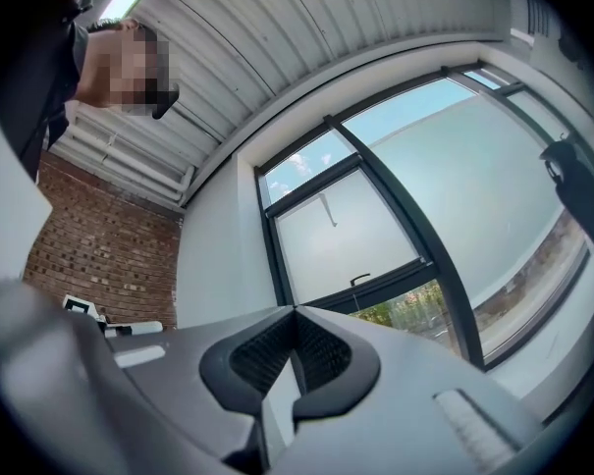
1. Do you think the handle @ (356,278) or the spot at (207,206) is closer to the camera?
The handle @ (356,278) is closer.
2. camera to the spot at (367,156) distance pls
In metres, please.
Depth: 0.838 metres.
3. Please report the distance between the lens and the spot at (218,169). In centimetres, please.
Roughly 150.3 centimetres.
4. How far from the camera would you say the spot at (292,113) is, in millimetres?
Estimated at 1091 millimetres.
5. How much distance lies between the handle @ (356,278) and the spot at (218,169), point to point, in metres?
Estimated: 1.762 metres.
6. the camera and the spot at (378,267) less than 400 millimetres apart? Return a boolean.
False
